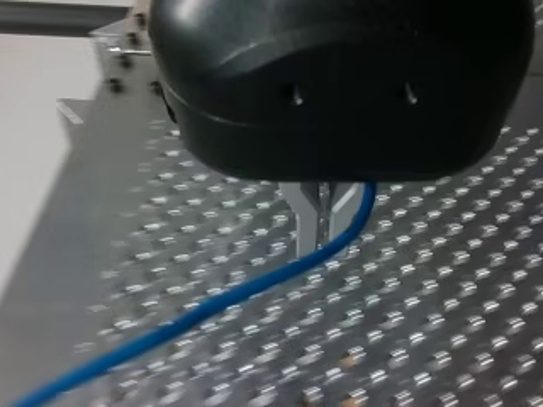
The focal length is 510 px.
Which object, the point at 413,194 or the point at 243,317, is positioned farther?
the point at 413,194

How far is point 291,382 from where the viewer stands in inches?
8.96

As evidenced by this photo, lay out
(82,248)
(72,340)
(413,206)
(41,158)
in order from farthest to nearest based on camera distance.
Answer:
1. (41,158)
2. (413,206)
3. (82,248)
4. (72,340)

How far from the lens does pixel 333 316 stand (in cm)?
25.1

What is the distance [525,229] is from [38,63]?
1.325 ft

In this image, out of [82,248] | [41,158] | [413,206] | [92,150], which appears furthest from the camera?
[41,158]

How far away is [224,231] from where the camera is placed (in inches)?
11.18

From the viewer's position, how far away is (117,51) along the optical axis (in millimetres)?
400

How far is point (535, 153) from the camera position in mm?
336

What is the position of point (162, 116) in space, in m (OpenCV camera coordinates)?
(-0.073, -0.059, 0.351)

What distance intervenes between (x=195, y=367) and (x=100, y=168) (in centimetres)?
14.4

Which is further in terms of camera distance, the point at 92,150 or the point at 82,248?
the point at 92,150

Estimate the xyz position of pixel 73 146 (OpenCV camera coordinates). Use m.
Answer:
(-0.124, -0.035, 0.329)

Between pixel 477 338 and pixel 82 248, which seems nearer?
pixel 477 338

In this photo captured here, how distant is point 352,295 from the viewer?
0.259 meters

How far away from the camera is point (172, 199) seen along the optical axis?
299 millimetres

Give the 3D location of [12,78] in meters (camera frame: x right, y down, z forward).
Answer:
(-0.213, -0.102, 0.435)

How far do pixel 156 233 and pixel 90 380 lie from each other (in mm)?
85

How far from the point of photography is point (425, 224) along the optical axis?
292 mm

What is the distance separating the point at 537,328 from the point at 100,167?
257 millimetres

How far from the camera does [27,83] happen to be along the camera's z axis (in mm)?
430

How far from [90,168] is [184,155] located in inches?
2.20

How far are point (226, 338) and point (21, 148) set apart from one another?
228mm
